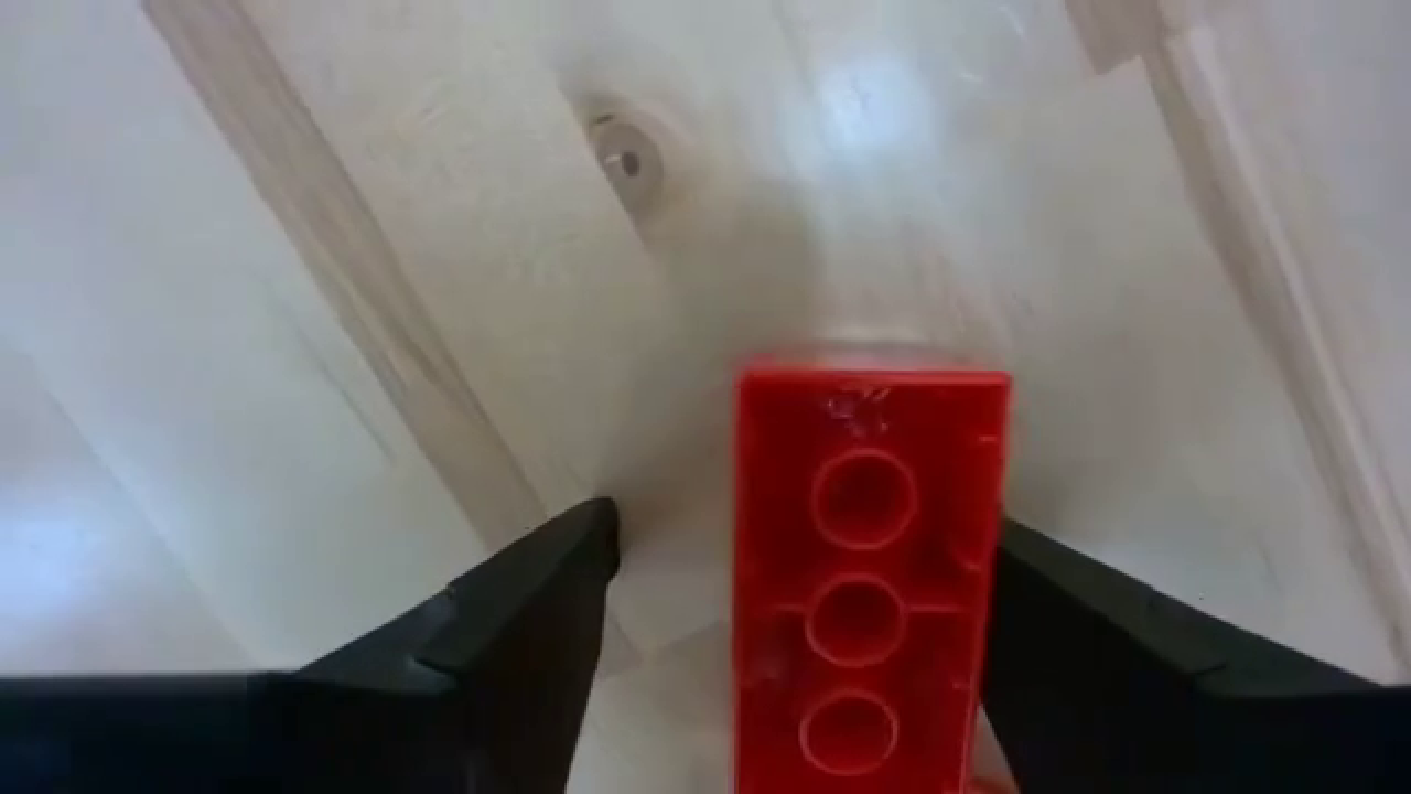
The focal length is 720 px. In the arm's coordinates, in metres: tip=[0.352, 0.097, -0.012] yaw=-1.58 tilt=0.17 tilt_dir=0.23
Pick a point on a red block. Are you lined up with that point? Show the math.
Red block: at (869, 442)
Going straight down, the gripper lands at: (777, 528)
Gap right in the picture ≈ 0.009 m
Gap up in the picture ≈ 0.021 m
Picture right, in the arm's axes = (cos(yaw), sin(yaw)) = (cos(-1.58), sin(-1.58)) = (-0.009, -1.000)
Picture up, in the arm's axes = (-sin(yaw), cos(yaw)) = (1.000, -0.009)
Move = gap right · picture right + gap up · picture up = 0.009 · (-0.009, -1.000) + 0.021 · (1.000, -0.009) = (0.021, -0.009) m
Goal = tip + move = (0.352, 0.097) + (0.021, -0.009) = (0.373, 0.088) m
Distance to move = √(0.021² + (-0.009)²) = 0.023 m
Lined up (within 0.02 m)? 0.023 ≥ 0.02, so no
